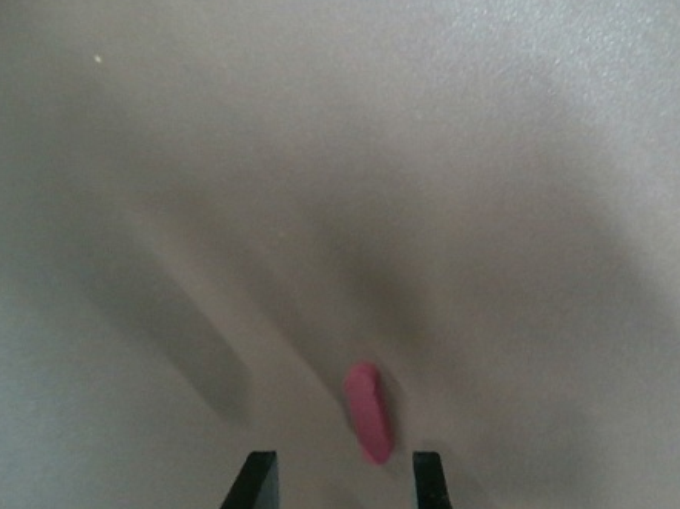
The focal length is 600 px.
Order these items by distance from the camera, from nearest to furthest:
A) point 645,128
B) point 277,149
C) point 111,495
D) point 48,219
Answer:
point 645,128 → point 277,149 → point 48,219 → point 111,495

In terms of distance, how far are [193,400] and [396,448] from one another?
0.204ft

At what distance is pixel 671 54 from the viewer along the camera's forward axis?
13.0 cm

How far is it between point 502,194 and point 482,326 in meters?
0.04

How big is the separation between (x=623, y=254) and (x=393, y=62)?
74 mm

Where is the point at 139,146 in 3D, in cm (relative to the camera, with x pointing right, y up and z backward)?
(-5.4, 2.9, -16.5)

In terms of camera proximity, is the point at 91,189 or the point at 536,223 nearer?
the point at 536,223

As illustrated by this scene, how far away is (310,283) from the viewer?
164 millimetres

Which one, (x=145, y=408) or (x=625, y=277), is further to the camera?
(x=145, y=408)

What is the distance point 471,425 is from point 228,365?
0.07 m

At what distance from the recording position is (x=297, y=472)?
180 mm

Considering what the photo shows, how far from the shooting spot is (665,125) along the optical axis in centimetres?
13.4

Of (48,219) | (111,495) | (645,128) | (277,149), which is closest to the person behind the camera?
(645,128)

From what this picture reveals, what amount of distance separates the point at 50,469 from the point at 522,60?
19.1cm

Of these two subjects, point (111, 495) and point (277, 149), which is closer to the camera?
point (277, 149)

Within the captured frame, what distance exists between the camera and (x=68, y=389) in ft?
0.62

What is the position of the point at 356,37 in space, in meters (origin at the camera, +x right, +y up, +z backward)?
(0.004, 0.053, -0.145)

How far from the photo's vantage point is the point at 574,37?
134mm

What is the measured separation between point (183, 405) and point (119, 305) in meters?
0.04

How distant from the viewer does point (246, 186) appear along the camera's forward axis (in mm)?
161

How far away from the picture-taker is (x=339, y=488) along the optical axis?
0.18m

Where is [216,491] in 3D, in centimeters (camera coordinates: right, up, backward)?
(-3.9, -7.4, -18.8)

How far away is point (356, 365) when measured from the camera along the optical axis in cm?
16.7
